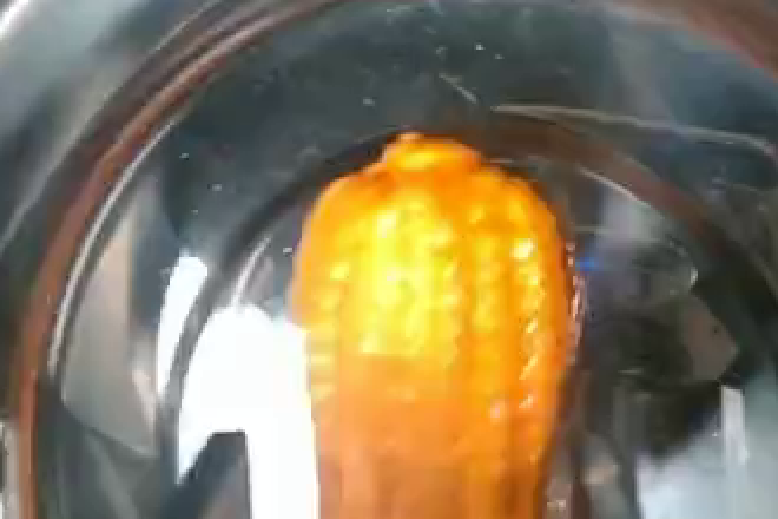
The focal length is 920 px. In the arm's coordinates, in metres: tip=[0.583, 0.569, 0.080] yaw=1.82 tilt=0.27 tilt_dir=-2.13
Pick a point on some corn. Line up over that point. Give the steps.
Corn: at (427, 383)
Going straight down, the gripper lands at: (463, 417)
Offset right in the image: about -0.007 m
Offset up in the image: about 0.008 m
Image right, in the arm's axes = (cos(yaw), sin(yaw)) = (cos(1.82), sin(1.82)) = (-0.247, 0.969)
Image up, in the arm's axes = (-sin(yaw), cos(yaw)) = (-0.969, -0.247)
Move = offset right * image right + offset up * image up = -0.007 * (-0.247, 0.969) + 0.008 * (-0.969, -0.247) = (-0.006, -0.009) m
New position = tip + move = (0.583, 0.569) + (-0.006, -0.009) = (0.577, 0.560) m
Length of the move = sqrt((-0.006)^2 + (-0.009)^2) = 0.011 m
Lined up before the move (within 0.02 m)? 0.011 < 0.02, so yes
